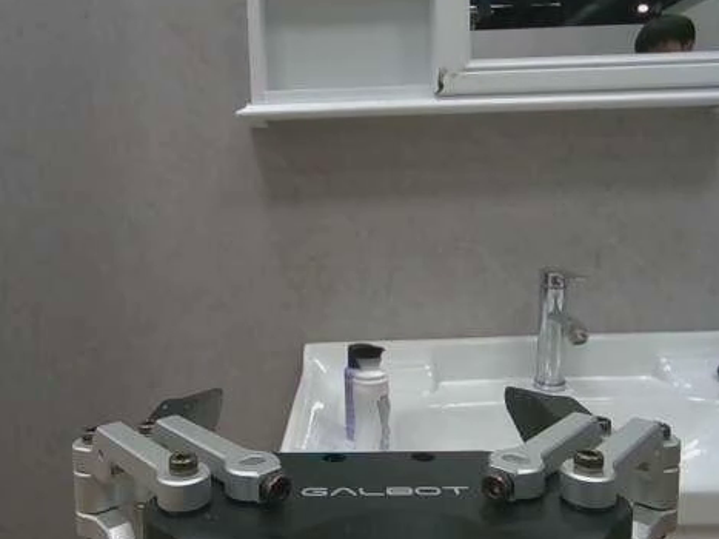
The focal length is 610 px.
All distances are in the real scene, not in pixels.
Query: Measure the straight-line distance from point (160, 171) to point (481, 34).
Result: around 555 millimetres
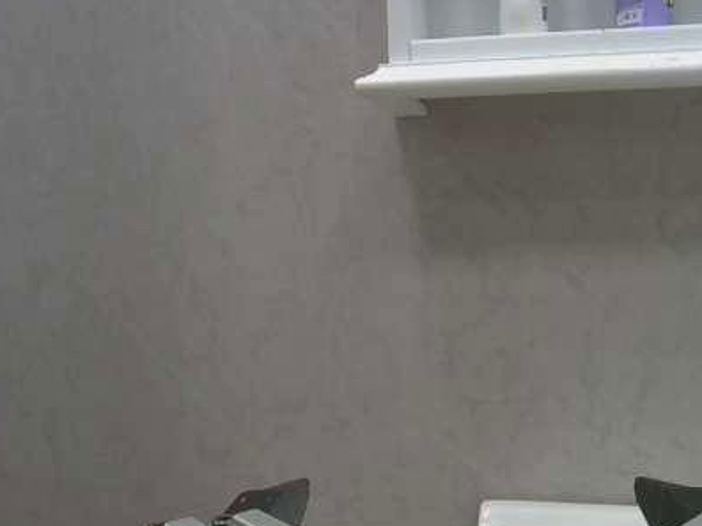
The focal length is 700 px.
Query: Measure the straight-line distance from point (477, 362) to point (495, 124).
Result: around 218 millimetres
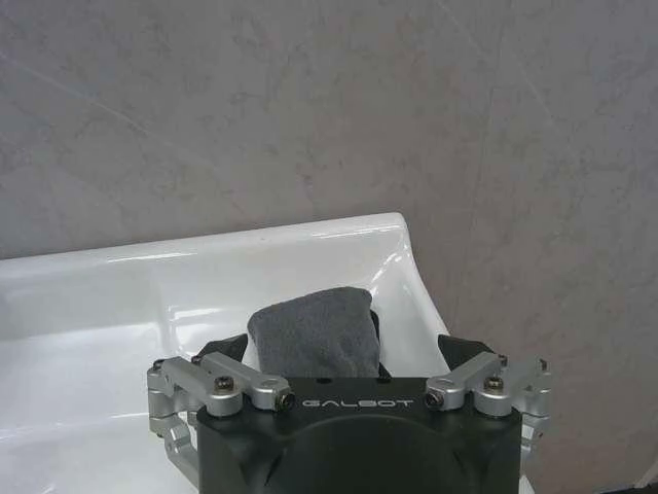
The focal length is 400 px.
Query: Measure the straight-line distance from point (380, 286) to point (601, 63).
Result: around 258 millimetres
